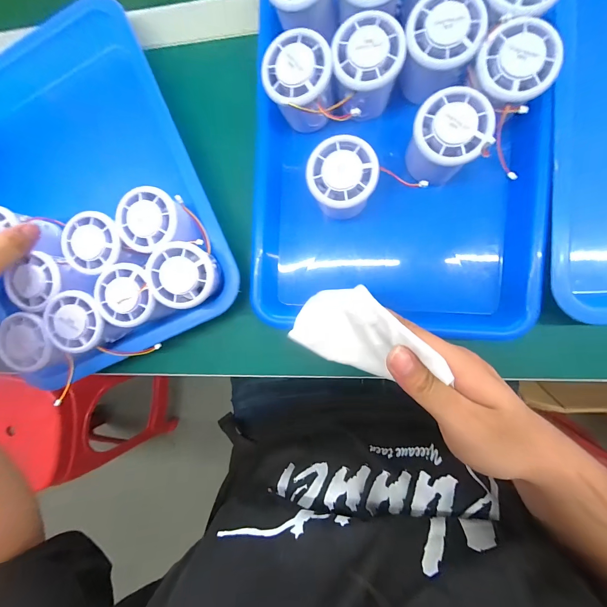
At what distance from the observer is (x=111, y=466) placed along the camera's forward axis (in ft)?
3.360

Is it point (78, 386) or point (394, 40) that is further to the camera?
point (78, 386)

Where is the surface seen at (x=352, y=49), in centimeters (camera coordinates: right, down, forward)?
(3.8, -19.5, 22.9)

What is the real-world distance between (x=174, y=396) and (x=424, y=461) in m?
1.119

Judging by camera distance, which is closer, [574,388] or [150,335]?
[150,335]

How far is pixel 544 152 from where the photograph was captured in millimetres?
241

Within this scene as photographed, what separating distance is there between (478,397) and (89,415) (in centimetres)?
89.8

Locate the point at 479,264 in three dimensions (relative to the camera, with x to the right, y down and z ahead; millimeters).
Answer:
(163, -37, 276)

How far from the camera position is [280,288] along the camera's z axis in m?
0.305

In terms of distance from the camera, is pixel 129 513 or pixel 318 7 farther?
pixel 129 513

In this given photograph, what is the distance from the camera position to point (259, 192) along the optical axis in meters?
0.278

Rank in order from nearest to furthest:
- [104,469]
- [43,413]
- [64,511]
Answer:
[43,413], [64,511], [104,469]

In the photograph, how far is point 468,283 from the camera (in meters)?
0.277

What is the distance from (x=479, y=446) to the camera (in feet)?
0.611

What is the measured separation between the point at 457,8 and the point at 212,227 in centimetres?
25.2

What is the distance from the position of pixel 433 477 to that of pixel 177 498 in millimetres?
1177

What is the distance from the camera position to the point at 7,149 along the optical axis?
13.76 inches

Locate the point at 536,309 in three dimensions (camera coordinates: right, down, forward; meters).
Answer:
(0.196, 0.005, 0.250)

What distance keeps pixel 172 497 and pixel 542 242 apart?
1.357 m

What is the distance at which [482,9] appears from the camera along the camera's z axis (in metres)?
0.215

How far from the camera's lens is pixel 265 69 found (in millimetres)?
241

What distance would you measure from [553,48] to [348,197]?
0.565 feet

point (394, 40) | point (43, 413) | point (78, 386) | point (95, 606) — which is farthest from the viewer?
point (78, 386)
